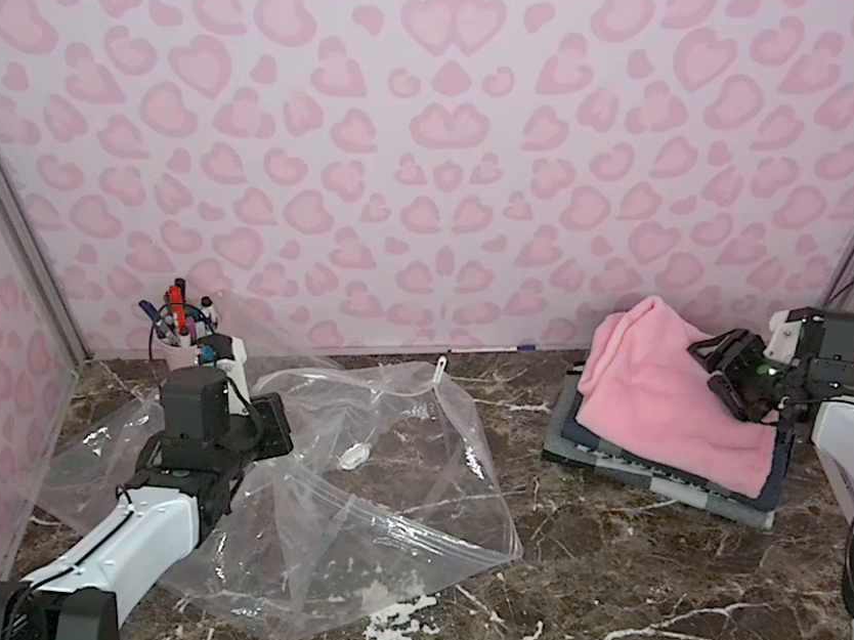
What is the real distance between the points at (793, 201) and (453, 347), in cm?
53.3
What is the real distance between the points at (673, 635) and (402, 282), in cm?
62.7
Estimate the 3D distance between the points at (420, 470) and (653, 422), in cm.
32.5
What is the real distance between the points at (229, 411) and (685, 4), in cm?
69.1
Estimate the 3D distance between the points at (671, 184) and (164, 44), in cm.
67.9
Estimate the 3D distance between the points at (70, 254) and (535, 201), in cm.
67.9
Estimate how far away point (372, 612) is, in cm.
95.0
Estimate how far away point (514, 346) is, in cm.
124.6
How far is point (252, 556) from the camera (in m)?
0.943
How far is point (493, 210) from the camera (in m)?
1.083
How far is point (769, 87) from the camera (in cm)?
95.1
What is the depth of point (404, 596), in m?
0.965
